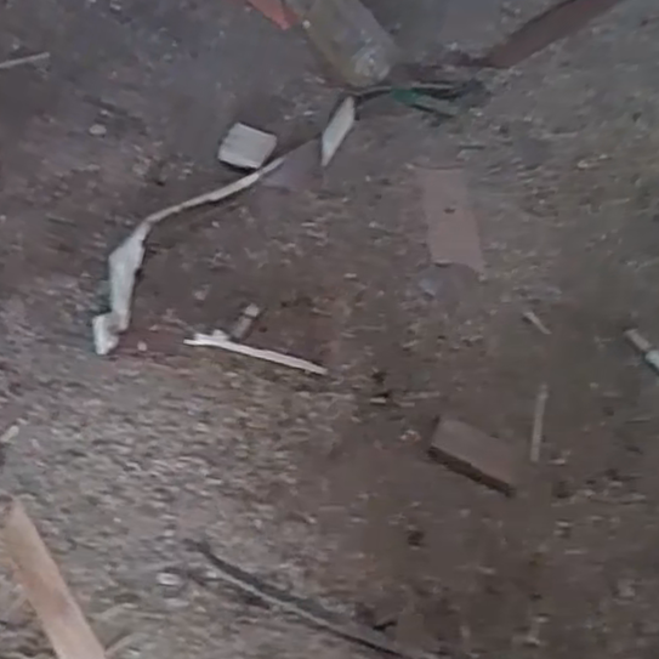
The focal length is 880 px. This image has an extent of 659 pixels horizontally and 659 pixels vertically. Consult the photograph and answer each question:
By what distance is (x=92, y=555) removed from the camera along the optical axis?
599 mm

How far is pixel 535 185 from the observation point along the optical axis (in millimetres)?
814

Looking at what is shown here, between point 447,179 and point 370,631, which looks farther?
point 447,179

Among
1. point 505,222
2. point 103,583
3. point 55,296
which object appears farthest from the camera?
point 505,222

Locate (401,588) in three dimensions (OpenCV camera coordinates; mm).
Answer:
(50, 179, 616)

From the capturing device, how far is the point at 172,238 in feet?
2.443

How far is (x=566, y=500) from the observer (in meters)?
0.663

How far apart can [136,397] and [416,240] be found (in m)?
0.279

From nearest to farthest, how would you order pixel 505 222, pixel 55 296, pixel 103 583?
pixel 103 583, pixel 55 296, pixel 505 222

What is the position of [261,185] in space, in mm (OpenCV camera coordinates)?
(-62, -131, 788)

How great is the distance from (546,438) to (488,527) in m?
0.088

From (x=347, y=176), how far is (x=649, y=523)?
1.277 feet

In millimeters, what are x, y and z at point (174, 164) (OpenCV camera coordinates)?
(-143, -152, 799)

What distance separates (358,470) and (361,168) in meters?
0.297

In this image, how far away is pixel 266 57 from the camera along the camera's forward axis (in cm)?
87.7

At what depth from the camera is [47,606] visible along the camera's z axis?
494 millimetres

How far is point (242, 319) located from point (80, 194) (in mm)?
195

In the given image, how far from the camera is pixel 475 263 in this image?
0.760 meters

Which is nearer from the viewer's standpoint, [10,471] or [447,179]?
[10,471]

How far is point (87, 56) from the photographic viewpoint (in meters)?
0.856

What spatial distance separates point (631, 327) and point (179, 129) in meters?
0.443

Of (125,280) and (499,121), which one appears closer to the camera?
(125,280)

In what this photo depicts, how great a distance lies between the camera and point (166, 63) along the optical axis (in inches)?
34.06
